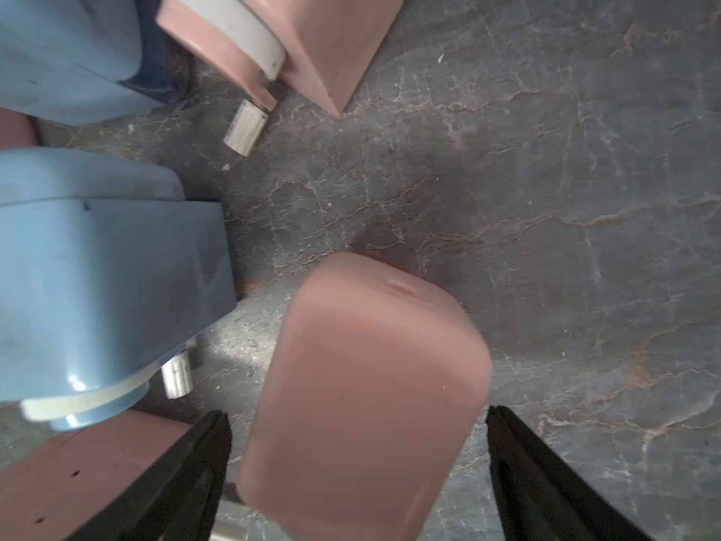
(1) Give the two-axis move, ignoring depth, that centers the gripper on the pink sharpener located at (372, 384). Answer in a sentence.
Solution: To point right at the pink sharpener located at (372, 384), I need to shift 0.4 centimeters to the right and 2.6 centimeters up.
